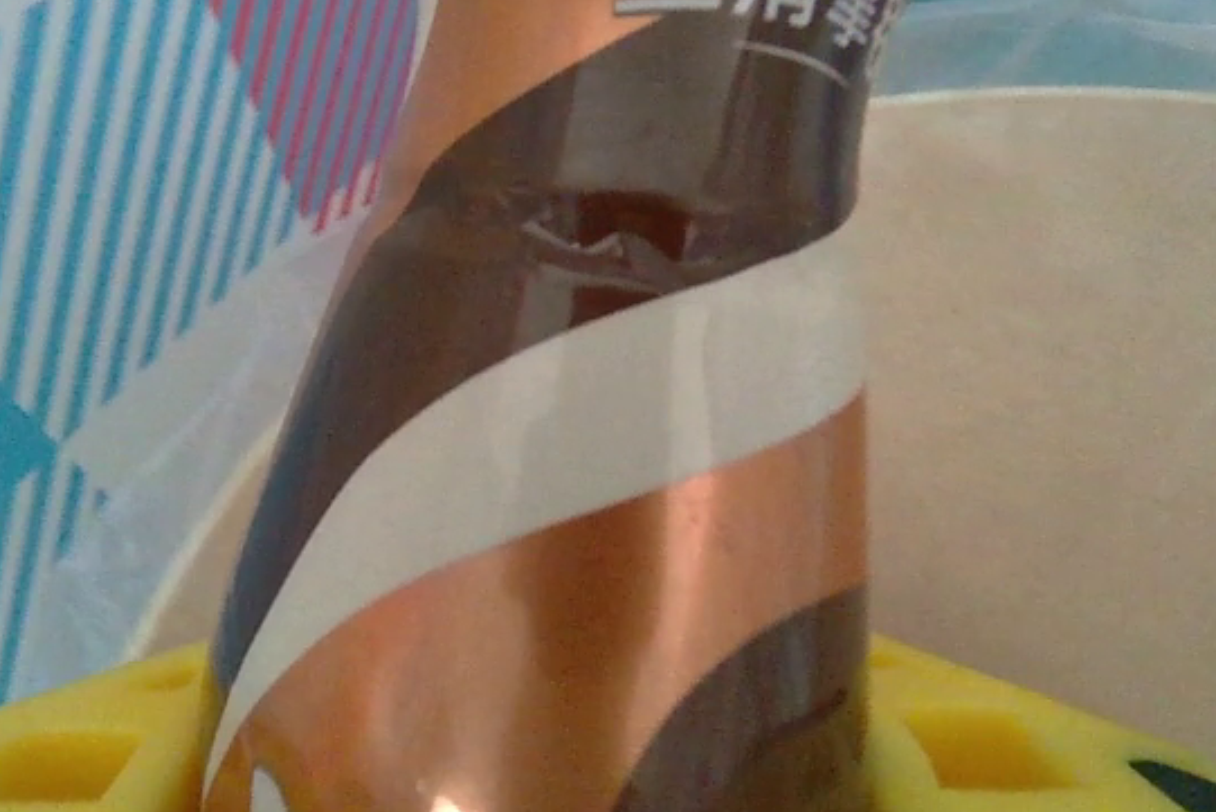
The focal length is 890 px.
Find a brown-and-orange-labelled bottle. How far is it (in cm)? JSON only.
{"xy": [542, 635], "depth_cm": 5.5}
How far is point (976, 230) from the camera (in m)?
0.178
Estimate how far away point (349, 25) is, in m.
0.234
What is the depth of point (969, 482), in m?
0.225
